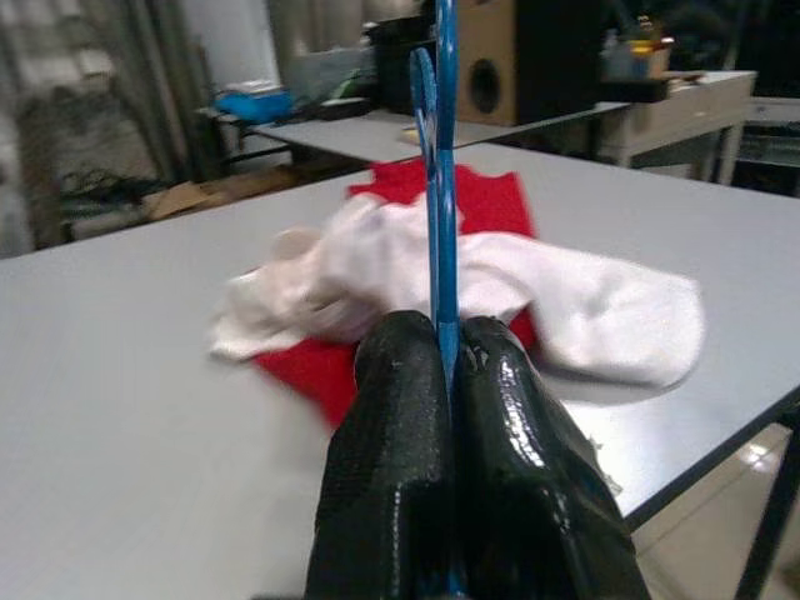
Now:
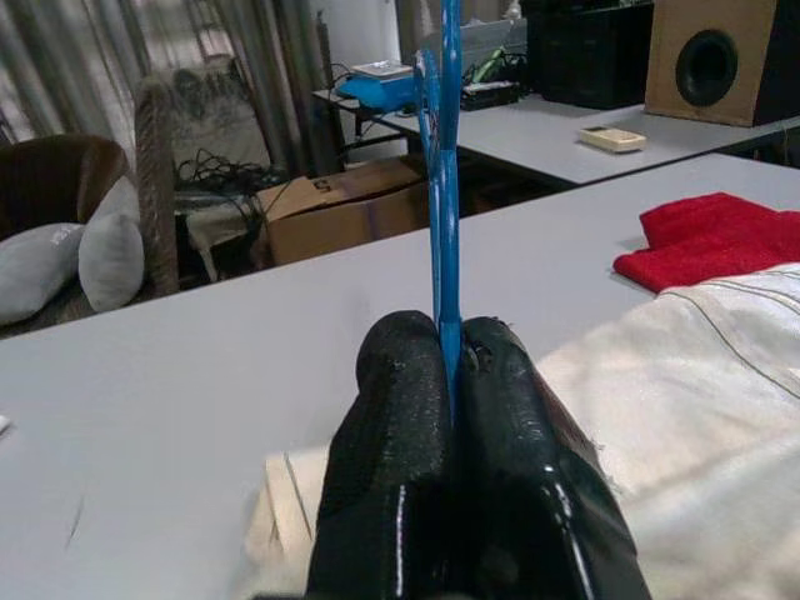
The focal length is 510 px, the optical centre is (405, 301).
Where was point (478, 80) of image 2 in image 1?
[338, 96]
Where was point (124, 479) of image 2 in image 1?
[54, 323]
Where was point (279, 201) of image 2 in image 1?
[163, 202]
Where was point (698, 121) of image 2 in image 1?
[487, 125]
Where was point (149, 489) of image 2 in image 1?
[72, 324]
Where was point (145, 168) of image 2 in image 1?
[28, 172]
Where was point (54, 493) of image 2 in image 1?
[6, 334]
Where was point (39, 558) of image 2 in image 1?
[6, 355]
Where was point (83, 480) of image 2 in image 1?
[25, 328]
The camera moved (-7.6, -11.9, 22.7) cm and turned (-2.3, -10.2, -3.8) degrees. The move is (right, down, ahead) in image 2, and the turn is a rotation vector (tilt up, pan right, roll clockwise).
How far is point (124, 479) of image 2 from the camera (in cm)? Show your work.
Match in image 1: (54, 323)
Lens distortion: small
Without the rotation = (54, 323) rotated by (2.3, 10.2, 3.8) degrees = (174, 283)
Shift in y = 283 - 479 = -196 px
Pixels from centre = 283 - 301 = -18 px
Depth = (focal length × move down - pixels from centre × move ahead) / shift = (510 × (-11.9) - (-18) × 22.7) / (-196) = (-6069 - (-408.6)) / (-196) = -5660.4 / (-196) = 28.9 cm
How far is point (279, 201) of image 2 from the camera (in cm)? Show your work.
Match in image 1: (163, 202)
Lens distortion: small
Without the rotation = (163, 202) rotated by (2.3, 10.2, 3.8) degrees = (272, 175)
Shift in y = 175 - 201 = -26 px
Pixels from centre = 175 - 301 = -126 px
Depth = (focal length × move down - pixels from centre × move ahead) / shift = (510 × (-11.9) - (-126) × 22.7) / (-26) = (-6069 - (-2860.2)) / (-26) = -3208.8 / (-26) = 123.4 cm
